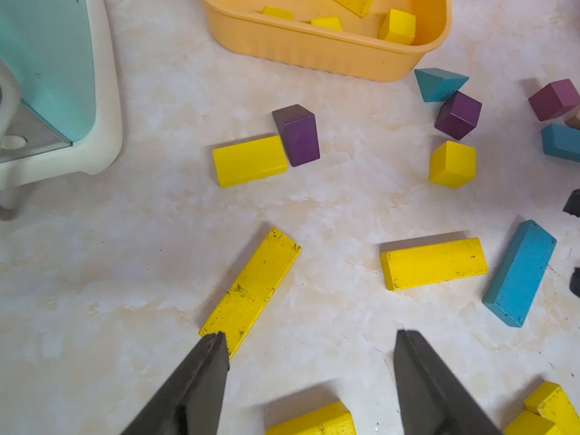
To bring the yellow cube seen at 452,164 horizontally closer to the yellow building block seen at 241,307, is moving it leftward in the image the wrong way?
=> no
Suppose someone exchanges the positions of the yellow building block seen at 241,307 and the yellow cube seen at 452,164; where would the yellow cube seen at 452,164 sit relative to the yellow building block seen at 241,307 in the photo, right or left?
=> left
